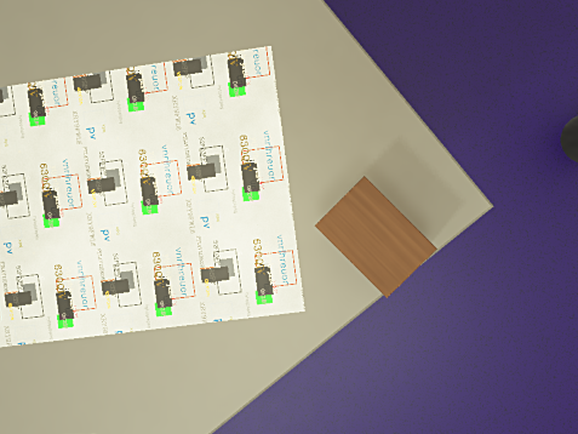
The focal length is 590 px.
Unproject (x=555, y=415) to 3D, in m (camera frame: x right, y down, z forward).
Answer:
(0.507, 0.377, 1.065)

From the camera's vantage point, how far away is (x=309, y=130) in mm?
466

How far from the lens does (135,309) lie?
480 millimetres

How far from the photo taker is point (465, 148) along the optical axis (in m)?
1.104

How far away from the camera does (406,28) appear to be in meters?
1.126

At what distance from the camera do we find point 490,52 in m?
1.104

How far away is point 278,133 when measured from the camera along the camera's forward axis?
469 mm

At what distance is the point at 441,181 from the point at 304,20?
0.540ft

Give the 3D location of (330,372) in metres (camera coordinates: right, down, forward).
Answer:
(0.080, 0.304, 1.124)

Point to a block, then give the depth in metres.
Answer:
(376, 237), 0.394 metres

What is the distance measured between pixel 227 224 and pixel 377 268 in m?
0.137

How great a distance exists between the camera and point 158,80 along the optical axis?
48.3cm

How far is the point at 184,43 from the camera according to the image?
18.94 inches

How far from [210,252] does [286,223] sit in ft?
0.216
